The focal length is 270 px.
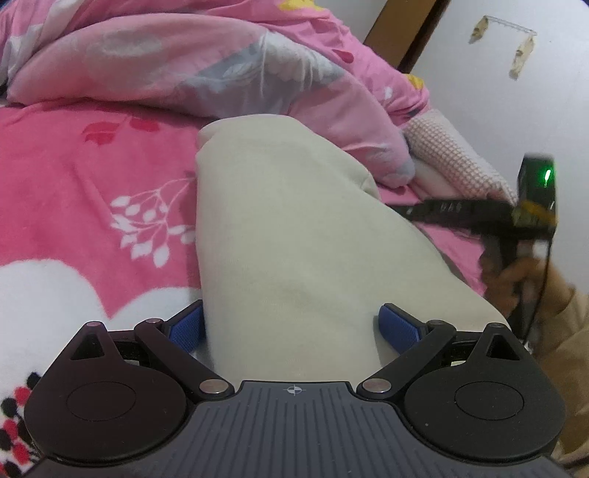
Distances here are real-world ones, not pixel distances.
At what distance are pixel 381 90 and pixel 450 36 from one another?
158.9 cm

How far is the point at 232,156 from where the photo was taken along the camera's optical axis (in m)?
0.178

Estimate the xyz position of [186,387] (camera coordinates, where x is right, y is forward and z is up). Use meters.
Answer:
(-0.028, 0.061, -0.037)

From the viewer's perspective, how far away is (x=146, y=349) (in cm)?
7.6

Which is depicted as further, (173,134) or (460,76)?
(460,76)

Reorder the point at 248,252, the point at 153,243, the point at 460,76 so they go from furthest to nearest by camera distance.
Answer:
the point at 460,76
the point at 153,243
the point at 248,252

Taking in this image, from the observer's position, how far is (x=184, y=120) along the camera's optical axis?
1.140 ft

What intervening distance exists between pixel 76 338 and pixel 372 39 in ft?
8.789

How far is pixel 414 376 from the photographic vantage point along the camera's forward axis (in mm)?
65

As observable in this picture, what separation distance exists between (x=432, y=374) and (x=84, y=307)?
5.97 inches

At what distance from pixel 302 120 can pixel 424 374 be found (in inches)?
16.37

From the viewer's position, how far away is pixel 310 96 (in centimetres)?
38.7

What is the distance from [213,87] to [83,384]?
1.221ft

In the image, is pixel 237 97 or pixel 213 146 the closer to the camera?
pixel 213 146

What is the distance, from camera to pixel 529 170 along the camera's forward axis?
7.09 inches

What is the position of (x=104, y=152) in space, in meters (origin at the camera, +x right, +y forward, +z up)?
(-0.189, 0.214, 0.091)

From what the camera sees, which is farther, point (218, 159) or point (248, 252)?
point (218, 159)

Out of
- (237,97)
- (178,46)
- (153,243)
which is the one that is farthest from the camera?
(237,97)

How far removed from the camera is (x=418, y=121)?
0.575m

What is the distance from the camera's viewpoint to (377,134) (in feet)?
1.428

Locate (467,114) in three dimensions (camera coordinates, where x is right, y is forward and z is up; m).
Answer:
(1.021, 1.282, 0.773)

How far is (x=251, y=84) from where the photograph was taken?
34.1 centimetres

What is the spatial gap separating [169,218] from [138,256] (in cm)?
4.8
